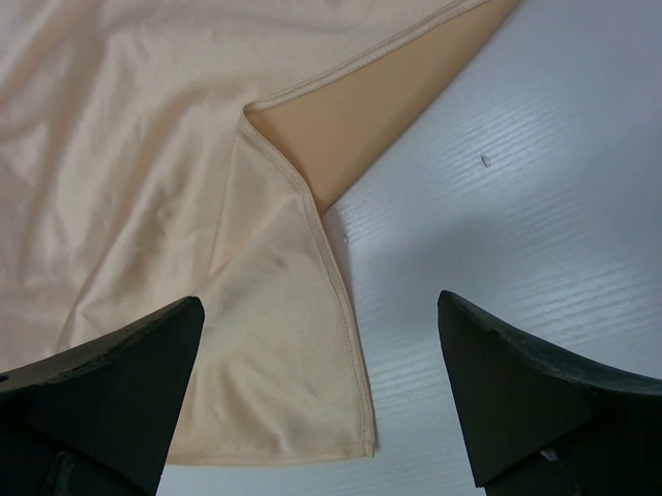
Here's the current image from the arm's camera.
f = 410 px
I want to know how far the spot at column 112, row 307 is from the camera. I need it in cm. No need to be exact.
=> 31 centimeters
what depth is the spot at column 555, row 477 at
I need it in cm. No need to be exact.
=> 7 centimeters
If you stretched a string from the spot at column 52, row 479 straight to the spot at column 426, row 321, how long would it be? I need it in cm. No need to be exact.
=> 20 centimeters
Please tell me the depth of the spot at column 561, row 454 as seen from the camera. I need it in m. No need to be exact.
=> 0.07 meters
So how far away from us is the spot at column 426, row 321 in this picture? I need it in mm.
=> 241 millimeters
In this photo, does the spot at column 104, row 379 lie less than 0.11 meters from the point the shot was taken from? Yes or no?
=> yes
